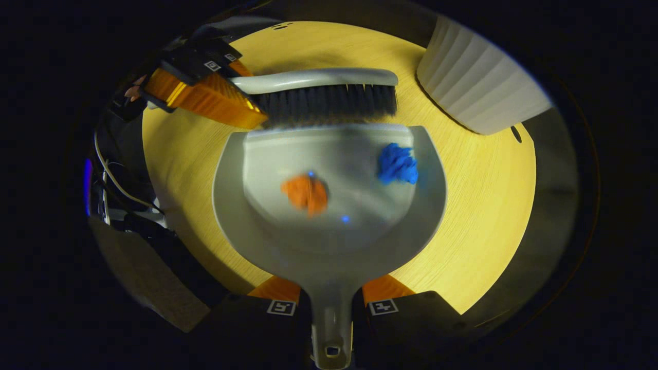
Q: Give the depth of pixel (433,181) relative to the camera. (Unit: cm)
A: 13.3
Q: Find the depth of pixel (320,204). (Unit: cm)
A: 15.8
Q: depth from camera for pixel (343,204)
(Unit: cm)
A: 15.9
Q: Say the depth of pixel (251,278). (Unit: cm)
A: 16.1
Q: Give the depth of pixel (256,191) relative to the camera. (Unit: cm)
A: 16.1
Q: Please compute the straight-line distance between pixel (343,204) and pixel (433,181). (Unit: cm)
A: 9.2
